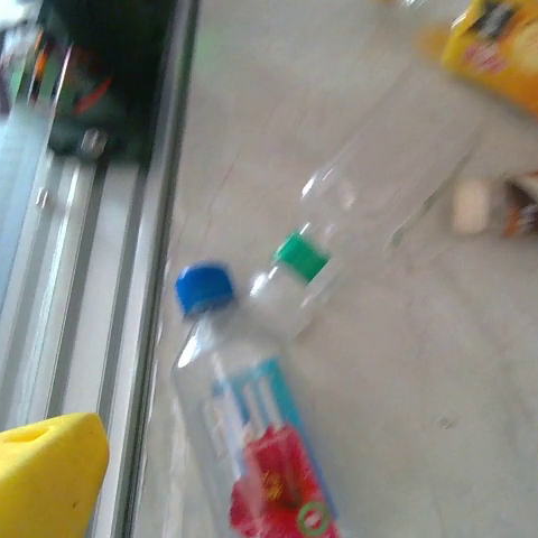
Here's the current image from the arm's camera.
### If a robot asked for the item further left, in the camera's view, chose wrongly, which did it take, the green-cap bottle at (378, 202) or the blue-cap bottle at (260, 448)?
The green-cap bottle

### Someone meant to say 'the right one' of the blue-cap bottle at (260, 448) and the green-cap bottle at (378, 202), as the camera sees them, but said 'the left one' by mistake. Which did they intend, the blue-cap bottle at (260, 448) or the green-cap bottle at (378, 202)?
The green-cap bottle

### If you pan a magnifier upward starting at the photo's bottom edge, which of the blue-cap bottle at (260, 448) or the green-cap bottle at (378, 202) does it pass over first?
The blue-cap bottle

